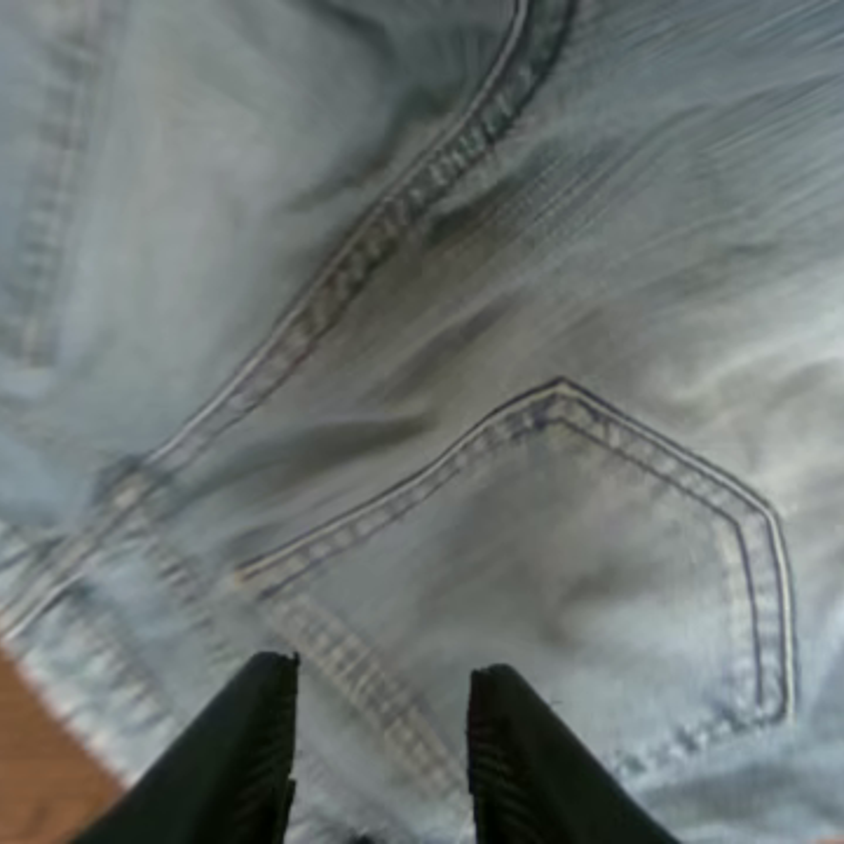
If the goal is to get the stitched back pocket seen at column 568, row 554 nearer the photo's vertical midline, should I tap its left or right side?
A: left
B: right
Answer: B: right
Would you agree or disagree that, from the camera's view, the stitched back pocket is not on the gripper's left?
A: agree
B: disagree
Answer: A: agree
